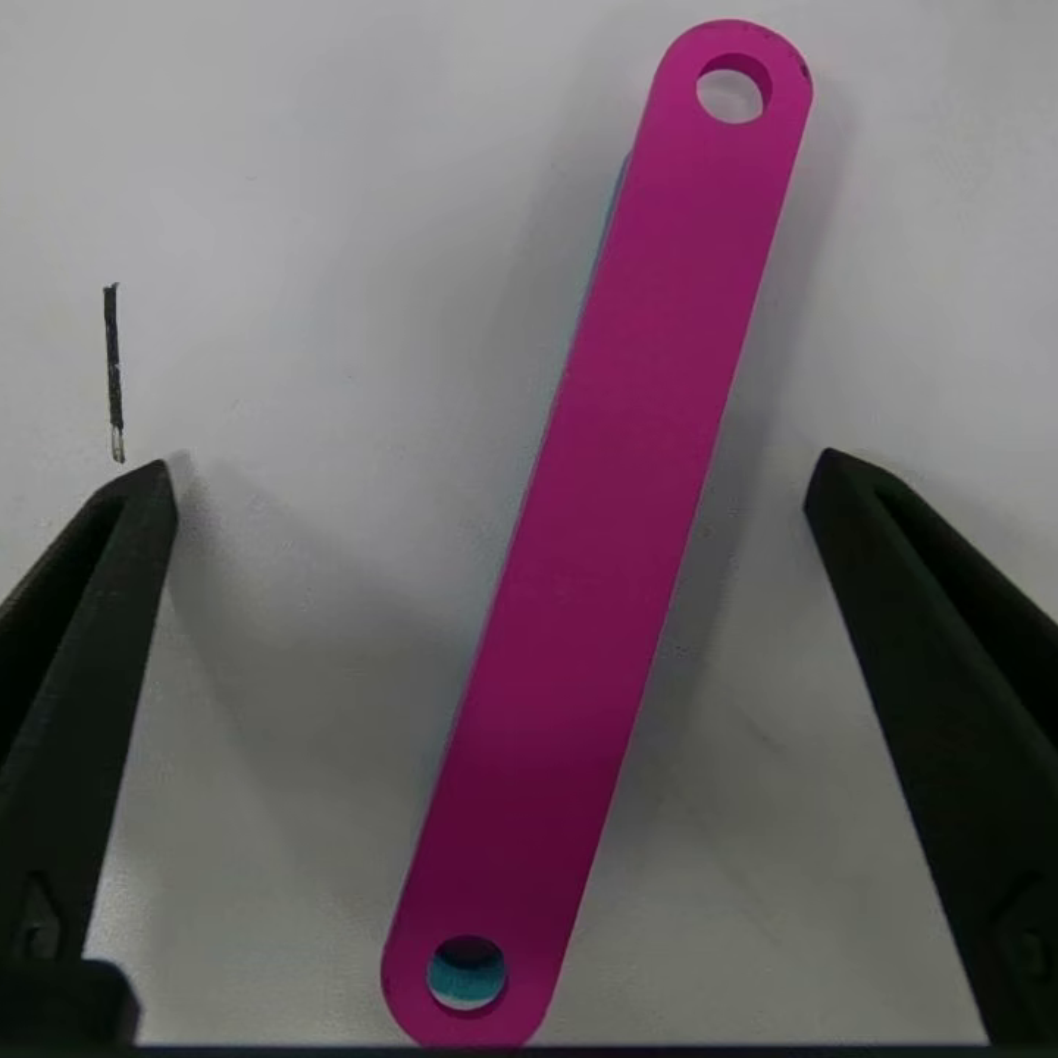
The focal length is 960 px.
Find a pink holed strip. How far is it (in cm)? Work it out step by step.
Pixel: (582, 597)
Edge pixels: (522, 514), (680, 562)
Span in the image = sqrt((680 - 522)^2 + (562 - 514)^2) = 165 px
True span ≈ 1.9 cm
Distance from the camera = focal length * true span / span in the image = 960 * 1.9 / 165 = 11.1 cm
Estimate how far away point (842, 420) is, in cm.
12.7
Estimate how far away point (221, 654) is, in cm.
12.6
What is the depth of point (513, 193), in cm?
13.2
